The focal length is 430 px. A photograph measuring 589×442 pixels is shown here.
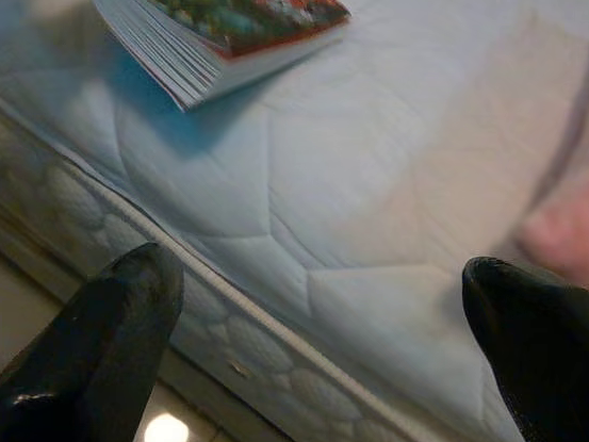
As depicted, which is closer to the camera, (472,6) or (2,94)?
(2,94)

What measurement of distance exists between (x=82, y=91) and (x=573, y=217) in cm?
33.4

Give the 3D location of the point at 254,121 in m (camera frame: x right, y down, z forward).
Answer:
(-0.029, -0.071, 0.315)

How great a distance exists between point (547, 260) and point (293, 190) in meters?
0.16

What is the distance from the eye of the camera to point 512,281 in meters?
0.08

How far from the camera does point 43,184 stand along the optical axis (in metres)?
0.41

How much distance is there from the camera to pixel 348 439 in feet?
1.30

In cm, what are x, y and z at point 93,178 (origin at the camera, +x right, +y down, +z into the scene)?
(-16.7, -3.5, 36.1)

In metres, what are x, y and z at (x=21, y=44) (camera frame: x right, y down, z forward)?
(-0.210, -0.136, 0.337)

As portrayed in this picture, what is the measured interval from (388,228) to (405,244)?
0.02 metres

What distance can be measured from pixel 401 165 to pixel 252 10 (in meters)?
0.16

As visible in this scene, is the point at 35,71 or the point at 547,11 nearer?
the point at 35,71

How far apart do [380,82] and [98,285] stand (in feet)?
1.06

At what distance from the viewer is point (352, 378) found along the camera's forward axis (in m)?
0.33

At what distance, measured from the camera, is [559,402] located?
2.71 inches

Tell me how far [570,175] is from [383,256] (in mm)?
121

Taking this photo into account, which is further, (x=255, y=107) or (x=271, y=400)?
(x=271, y=400)

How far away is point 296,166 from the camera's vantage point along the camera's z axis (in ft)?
1.01

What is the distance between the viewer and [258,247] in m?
0.31

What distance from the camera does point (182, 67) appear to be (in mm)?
275

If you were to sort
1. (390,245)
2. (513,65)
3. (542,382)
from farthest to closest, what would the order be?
(513,65) → (390,245) → (542,382)

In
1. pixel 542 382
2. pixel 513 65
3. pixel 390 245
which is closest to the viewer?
pixel 542 382

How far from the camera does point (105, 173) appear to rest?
34.7 centimetres
